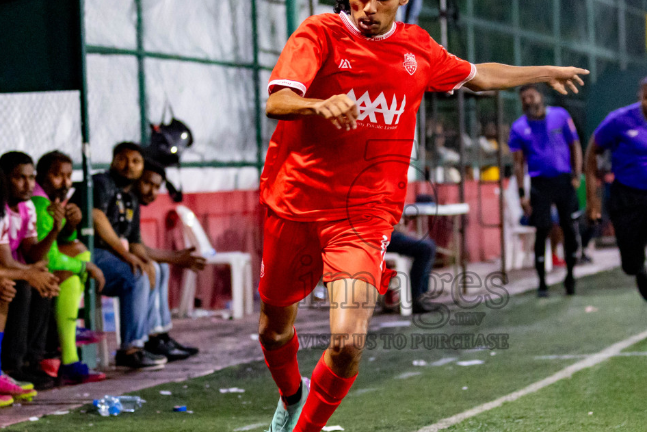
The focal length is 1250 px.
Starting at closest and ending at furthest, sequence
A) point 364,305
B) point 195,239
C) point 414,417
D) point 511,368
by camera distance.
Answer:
point 364,305 → point 414,417 → point 511,368 → point 195,239

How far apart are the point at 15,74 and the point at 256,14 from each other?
610 cm

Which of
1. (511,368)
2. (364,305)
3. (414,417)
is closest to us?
(364,305)

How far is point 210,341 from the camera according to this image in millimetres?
10867

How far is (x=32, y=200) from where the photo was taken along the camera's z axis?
8.88m

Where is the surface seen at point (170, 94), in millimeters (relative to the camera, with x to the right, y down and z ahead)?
(-1674, -1328, 13873)

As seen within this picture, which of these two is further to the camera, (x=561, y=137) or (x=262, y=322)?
(x=561, y=137)

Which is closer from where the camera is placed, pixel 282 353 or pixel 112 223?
pixel 282 353

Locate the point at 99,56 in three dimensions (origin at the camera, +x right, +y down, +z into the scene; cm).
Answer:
(-225, -160, 1276)

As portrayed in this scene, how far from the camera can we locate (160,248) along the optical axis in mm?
12737

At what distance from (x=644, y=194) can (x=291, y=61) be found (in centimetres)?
555

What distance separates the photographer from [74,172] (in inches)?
488

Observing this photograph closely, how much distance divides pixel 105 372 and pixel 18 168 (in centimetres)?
173

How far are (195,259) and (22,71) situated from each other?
1.94m

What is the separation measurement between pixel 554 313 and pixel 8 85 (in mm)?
5491

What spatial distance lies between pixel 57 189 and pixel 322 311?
4439 mm

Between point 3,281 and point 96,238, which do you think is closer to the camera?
point 3,281

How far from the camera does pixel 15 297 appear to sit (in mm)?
8300

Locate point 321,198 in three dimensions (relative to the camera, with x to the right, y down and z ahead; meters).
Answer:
(-0.01, -0.07, 4.95)

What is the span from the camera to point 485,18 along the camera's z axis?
2162 centimetres

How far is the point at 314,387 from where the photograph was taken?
4912 mm

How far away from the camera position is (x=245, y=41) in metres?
15.1

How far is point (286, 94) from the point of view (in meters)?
4.53
